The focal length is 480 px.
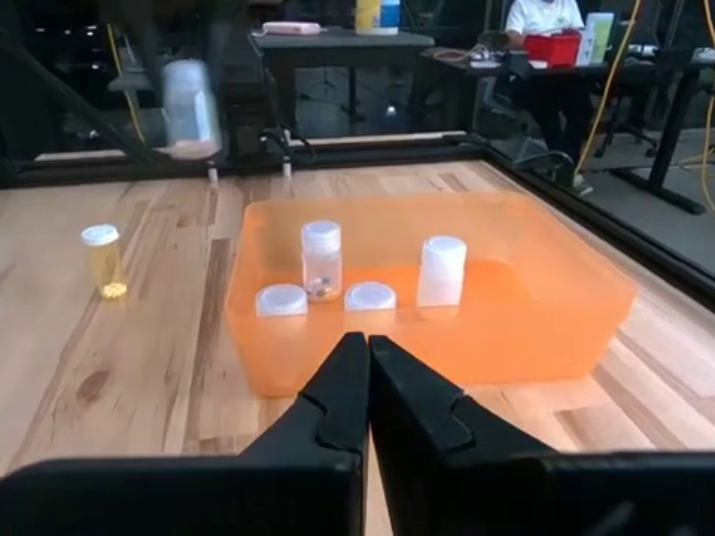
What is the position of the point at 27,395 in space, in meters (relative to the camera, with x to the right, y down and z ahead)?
(-0.220, 0.085, 0.305)

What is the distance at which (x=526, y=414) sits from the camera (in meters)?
0.303

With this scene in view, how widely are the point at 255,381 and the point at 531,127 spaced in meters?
3.165

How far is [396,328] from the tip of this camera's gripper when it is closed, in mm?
181

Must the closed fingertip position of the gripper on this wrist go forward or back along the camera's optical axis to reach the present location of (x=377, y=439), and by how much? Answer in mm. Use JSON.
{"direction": "back", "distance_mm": 21}

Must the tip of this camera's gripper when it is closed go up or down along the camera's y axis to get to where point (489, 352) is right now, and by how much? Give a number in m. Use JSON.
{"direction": "down", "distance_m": 0.034}

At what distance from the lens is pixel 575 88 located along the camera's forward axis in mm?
2848

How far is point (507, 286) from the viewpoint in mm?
435

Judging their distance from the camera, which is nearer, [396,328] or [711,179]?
[396,328]

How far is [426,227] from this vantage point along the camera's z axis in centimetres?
45.4

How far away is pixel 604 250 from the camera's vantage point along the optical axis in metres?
0.498

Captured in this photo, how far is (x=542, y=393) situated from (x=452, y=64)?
2.591 m

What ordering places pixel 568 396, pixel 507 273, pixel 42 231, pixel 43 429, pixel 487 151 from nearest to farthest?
1. pixel 43 429
2. pixel 568 396
3. pixel 507 273
4. pixel 42 231
5. pixel 487 151

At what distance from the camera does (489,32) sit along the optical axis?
107.58 inches

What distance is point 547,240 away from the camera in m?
0.405

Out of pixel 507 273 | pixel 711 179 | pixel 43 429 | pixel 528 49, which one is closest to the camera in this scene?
pixel 43 429

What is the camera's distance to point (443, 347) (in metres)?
0.303

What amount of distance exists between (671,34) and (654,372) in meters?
3.603

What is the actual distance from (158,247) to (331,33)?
1.019 m

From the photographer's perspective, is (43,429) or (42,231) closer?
(43,429)

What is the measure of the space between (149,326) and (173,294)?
4.9 centimetres

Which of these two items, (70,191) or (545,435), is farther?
(70,191)

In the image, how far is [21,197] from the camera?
24.85 inches

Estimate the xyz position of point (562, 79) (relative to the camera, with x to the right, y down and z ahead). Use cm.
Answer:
(115.9, -107.1, 281.1)

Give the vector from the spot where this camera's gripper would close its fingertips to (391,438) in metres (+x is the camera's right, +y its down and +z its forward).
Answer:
(0.002, 0.009, -0.030)

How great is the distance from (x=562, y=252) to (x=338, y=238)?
0.566ft

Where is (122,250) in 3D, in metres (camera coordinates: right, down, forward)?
(-0.248, -0.018, 0.492)
